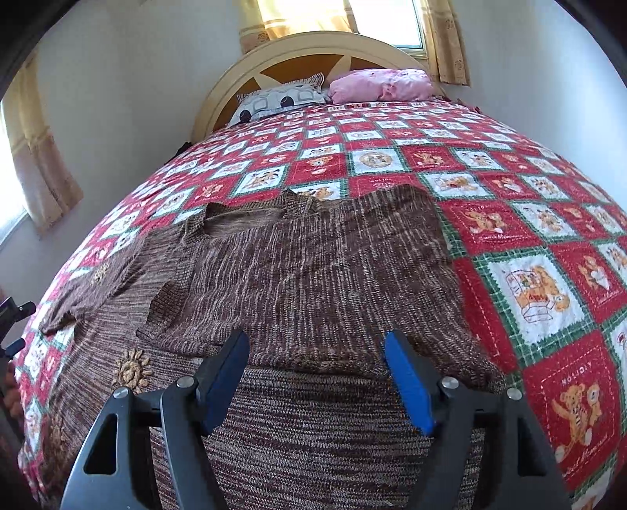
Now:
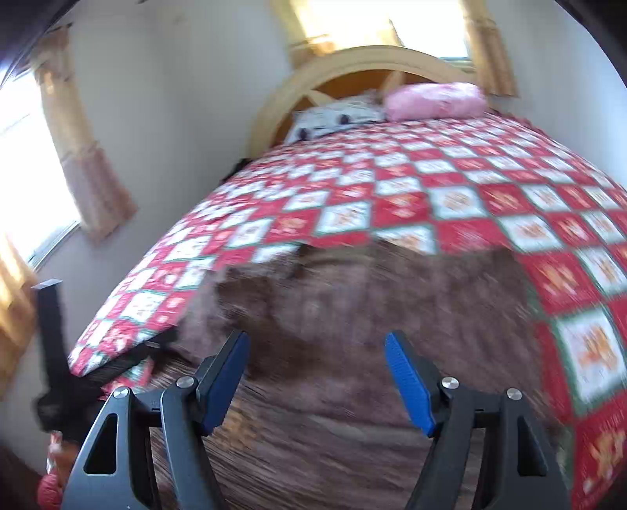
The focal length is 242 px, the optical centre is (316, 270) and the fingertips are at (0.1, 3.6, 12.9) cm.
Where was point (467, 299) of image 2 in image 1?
[369, 234]
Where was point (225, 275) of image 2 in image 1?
[144, 239]
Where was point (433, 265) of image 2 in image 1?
[333, 207]
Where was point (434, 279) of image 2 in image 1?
[331, 218]
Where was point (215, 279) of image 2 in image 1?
[135, 243]
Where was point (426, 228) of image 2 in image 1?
[339, 182]
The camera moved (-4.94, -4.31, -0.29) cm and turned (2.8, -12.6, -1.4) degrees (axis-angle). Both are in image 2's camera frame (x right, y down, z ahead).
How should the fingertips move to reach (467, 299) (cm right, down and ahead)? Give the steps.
In image 1: (369, 234)
Lens distortion: too large to triangulate
Estimated depth ~ 17.4 cm
Right of the camera ~ 12.8 cm
Down from the camera ~ 2.4 cm
Offset = (right, down, depth) - fingertips = (12.8, 2.4, 17.4) - (0.1, 3.6, 12.9) = (12.7, -1.2, 4.5) cm
Would closing now pinch that exact spot? no
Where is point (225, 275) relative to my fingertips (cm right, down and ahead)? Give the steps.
In image 1: (144, 239)
Lens distortion: too large to triangulate
Estimated depth ~ 33.9 cm
Right of the camera ~ -13.3 cm
Down from the camera ~ 0.7 cm
Offset = (right, down, depth) - fingertips = (-13.3, 0.7, 33.9) - (0.1, 3.6, 12.9) = (-13.4, -2.9, 21.0) cm
Would closing now pinch that exact spot? no
